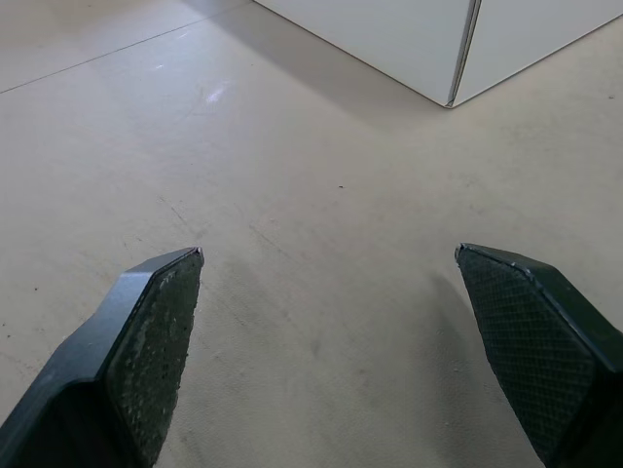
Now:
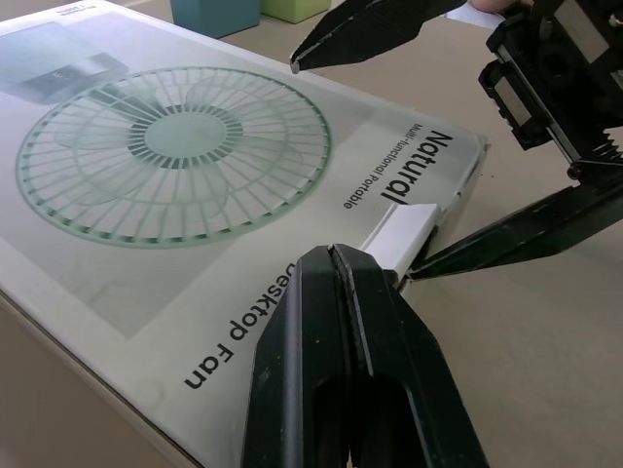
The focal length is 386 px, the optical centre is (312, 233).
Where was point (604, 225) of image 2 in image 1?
out of view
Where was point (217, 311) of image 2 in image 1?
out of view
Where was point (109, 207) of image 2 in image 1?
out of view
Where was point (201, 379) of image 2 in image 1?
out of view
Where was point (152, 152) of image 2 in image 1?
out of view
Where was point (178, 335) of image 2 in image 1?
out of view
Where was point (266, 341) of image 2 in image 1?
on the gripper
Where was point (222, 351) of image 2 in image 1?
out of view
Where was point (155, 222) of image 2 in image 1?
out of view
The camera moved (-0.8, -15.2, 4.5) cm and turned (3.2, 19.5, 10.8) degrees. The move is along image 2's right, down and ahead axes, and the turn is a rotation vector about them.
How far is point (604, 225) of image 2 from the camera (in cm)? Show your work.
In image 1: out of view, so can't triangulate
Depth by eye ≈ 11.6 cm
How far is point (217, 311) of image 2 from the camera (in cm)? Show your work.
In image 1: out of view, so can't triangulate
Depth by eye ≈ 9.8 cm
